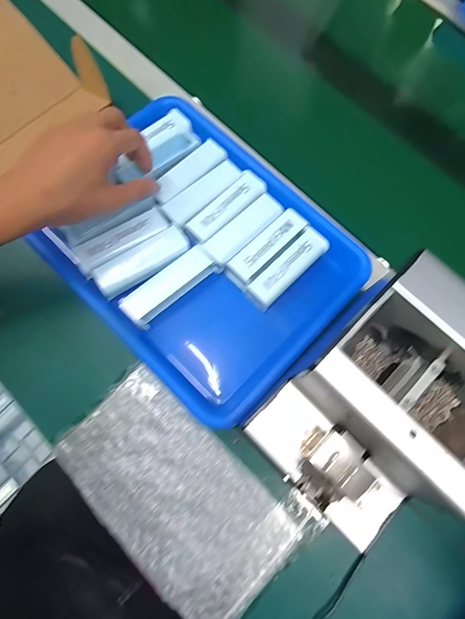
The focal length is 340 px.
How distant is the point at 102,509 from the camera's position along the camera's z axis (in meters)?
0.312

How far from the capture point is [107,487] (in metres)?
0.317

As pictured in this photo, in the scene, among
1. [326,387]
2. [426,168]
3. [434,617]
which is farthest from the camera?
[426,168]

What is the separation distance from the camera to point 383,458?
0.261 m

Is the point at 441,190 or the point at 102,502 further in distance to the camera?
the point at 441,190

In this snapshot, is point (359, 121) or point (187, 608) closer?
point (187, 608)

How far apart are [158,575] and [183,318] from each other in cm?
23.1

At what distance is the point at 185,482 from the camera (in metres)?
0.324

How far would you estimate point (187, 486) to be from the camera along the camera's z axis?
32.3 centimetres

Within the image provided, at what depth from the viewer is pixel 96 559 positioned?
0.470 meters

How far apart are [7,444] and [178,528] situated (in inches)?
23.34

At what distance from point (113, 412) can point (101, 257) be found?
0.517ft

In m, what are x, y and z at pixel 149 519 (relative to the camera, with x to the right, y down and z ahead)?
(-0.075, 0.191, 0.312)

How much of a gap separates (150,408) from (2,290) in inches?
7.85

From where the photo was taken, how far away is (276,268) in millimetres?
363

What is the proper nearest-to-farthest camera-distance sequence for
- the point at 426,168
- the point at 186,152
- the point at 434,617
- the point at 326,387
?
the point at 326,387 → the point at 434,617 → the point at 186,152 → the point at 426,168

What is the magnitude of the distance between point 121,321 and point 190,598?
0.262 m

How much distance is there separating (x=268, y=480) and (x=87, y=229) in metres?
0.313

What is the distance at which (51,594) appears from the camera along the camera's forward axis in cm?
44.1

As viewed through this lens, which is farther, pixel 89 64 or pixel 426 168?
pixel 426 168

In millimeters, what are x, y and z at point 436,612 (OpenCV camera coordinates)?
(178, 265, 300)

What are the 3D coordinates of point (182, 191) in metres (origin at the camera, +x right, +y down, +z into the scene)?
(-0.056, -0.132, 0.385)

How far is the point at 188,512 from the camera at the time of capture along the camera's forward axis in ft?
1.042
